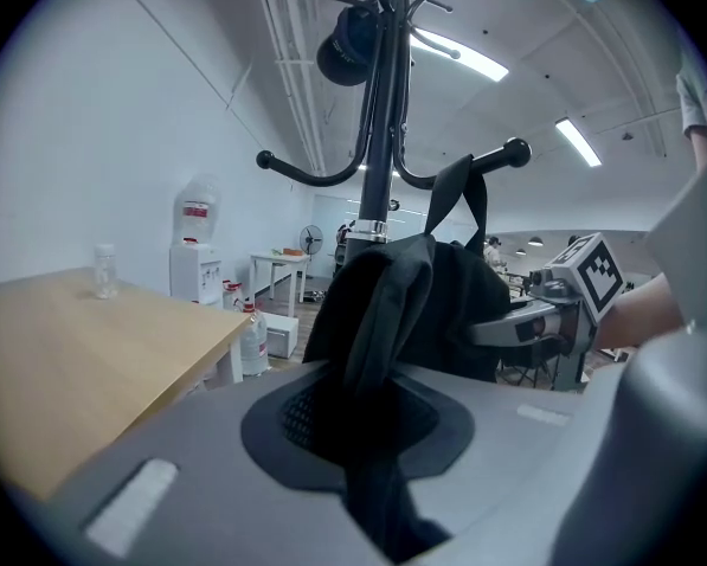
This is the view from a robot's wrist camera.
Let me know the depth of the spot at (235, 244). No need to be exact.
About 6 ft from the camera.
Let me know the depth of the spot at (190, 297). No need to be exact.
About 3 ft from the camera.
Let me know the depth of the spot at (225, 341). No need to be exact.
About 1 ft from the camera.
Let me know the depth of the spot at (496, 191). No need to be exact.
About 14 ft from the camera.
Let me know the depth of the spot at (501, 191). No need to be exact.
About 13 ft from the camera.
